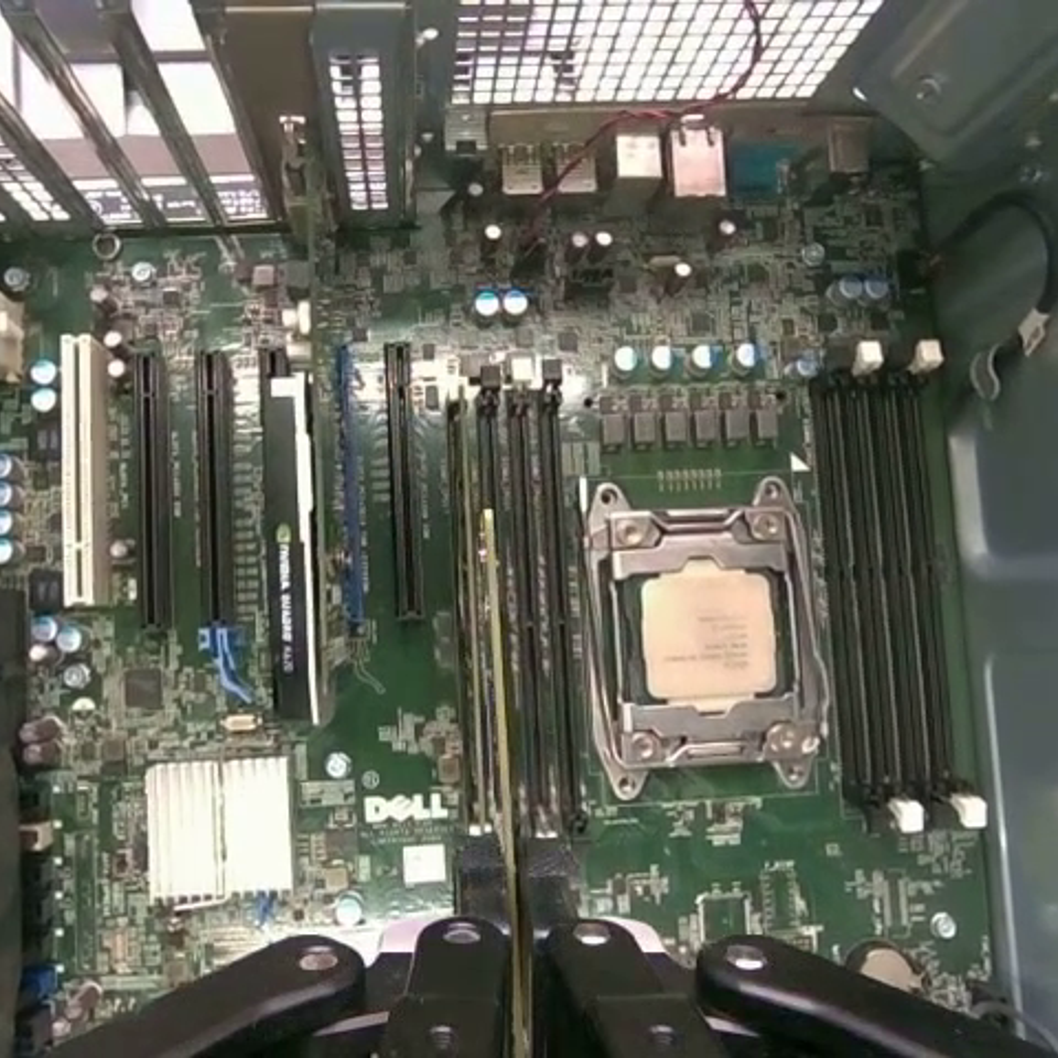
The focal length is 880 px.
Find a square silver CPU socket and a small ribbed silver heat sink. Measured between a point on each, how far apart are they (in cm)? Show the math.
Square silver CPU socket: at (706, 640), depth ≈ 28.2 cm
Small ribbed silver heat sink: at (221, 827), depth ≈ 27.0 cm
Offset across the image ≈ 16.4 cm
Depth offset = 28.2 − 27.0 = 1.2 cm
Straight-line distance = √(offset across the image² + depth offset²) = √(16.4² + 1.2²) = 16.4 cm
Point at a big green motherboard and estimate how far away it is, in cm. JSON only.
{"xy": [417, 730], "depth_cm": 28.4}
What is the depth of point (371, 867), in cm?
27.9
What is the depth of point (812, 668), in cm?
28.8
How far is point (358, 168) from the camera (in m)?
0.257
